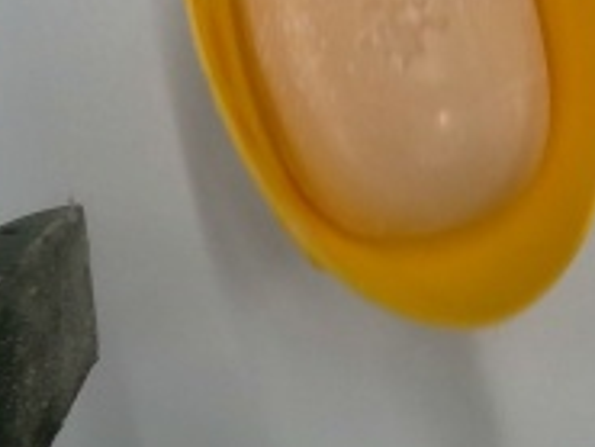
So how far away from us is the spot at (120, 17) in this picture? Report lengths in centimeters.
about 18.1 cm
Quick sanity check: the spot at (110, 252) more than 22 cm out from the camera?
no
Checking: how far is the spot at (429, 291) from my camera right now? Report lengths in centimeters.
about 12.8 cm
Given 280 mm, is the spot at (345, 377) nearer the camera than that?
yes
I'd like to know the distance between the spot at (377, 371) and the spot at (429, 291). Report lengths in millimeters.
about 49 mm
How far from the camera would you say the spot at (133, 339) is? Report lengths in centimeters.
about 17.3 cm
